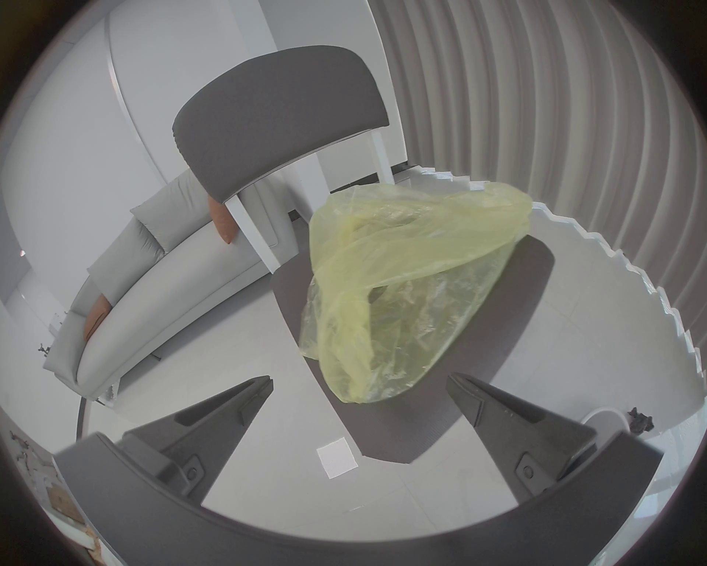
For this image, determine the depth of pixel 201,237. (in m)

Its depth is about 0.828 m.

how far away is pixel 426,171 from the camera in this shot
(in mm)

The camera is 1645 mm from pixel 426,171.

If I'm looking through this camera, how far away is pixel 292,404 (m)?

Somewhere near 0.598 m.

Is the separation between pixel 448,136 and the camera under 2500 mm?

Yes.

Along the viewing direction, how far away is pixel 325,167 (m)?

1.418 m, roughly.

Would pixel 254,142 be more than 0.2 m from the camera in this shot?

Yes.

